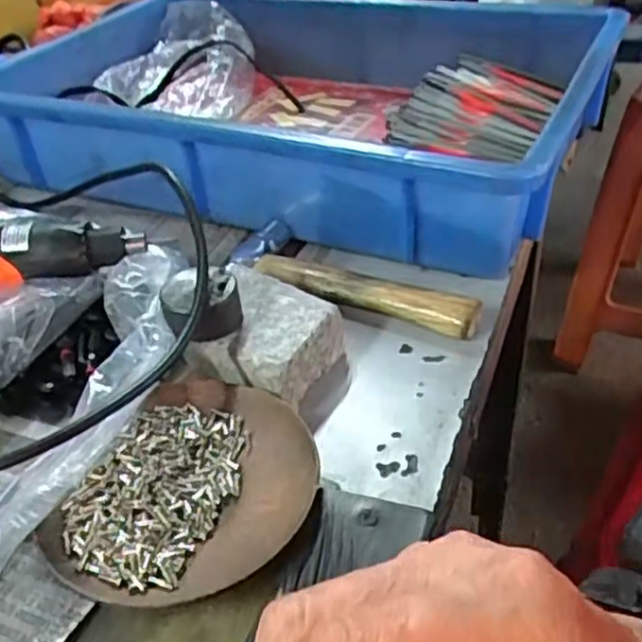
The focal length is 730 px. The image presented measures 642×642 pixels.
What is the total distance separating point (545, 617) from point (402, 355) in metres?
0.241

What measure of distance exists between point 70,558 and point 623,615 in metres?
0.194

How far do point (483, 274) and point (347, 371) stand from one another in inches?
4.62

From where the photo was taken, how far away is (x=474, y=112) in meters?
0.531

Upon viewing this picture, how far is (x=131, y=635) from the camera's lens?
0.855 ft

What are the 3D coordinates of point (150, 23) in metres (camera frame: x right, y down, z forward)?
(-0.163, -0.285, 0.705)

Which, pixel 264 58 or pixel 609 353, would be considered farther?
pixel 609 353

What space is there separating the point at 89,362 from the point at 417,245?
0.201 m

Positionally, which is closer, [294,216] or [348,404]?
[348,404]

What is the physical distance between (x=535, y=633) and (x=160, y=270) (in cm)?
29.1

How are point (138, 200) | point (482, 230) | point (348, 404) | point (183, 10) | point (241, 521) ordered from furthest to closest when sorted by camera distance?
1. point (183, 10)
2. point (138, 200)
3. point (482, 230)
4. point (348, 404)
5. point (241, 521)

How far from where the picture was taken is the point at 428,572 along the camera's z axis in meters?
0.162

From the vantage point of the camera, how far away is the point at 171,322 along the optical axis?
13.86 inches

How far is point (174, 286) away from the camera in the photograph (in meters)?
0.356

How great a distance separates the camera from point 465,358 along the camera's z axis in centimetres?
37.5

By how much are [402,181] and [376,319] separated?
7.6 centimetres

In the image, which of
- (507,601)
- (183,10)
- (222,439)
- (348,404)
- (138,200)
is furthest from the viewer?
(183,10)

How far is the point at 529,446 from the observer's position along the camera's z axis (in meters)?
1.201

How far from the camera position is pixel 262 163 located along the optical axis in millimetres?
436

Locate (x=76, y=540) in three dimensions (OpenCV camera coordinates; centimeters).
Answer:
(-9.6, 8.6, 27.9)

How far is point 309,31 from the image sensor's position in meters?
0.708

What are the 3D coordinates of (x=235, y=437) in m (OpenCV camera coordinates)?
(-0.038, 0.052, 0.322)

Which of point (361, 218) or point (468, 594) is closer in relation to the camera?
point (468, 594)
